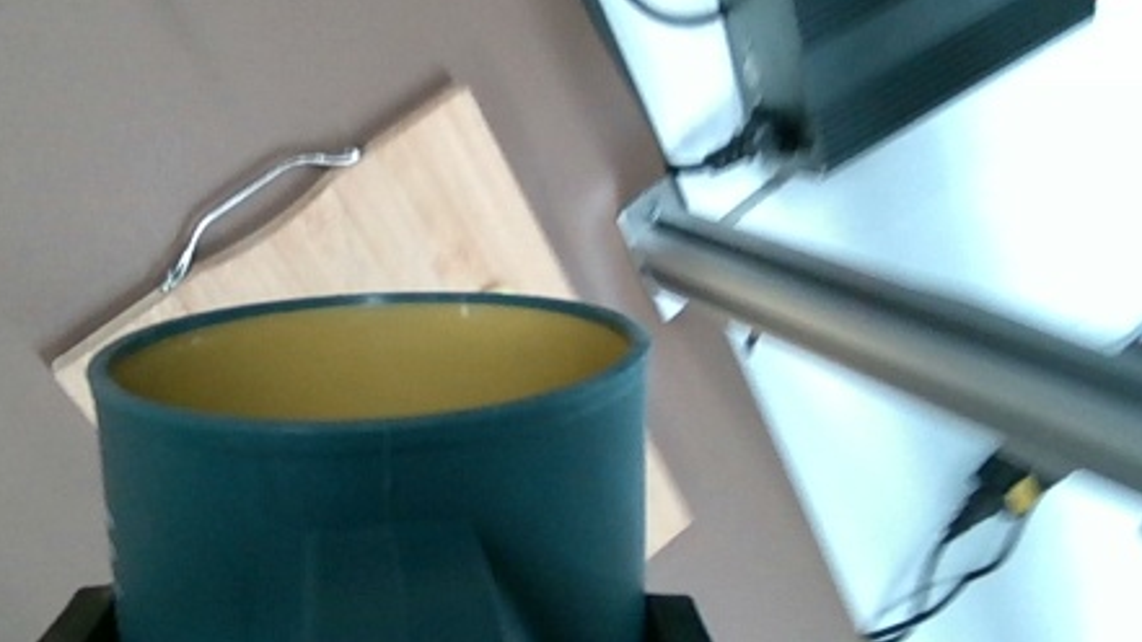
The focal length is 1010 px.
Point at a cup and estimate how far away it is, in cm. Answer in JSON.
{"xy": [363, 531], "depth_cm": 10.3}
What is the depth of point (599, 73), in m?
0.55
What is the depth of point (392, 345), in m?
0.17
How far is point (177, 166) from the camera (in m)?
0.46
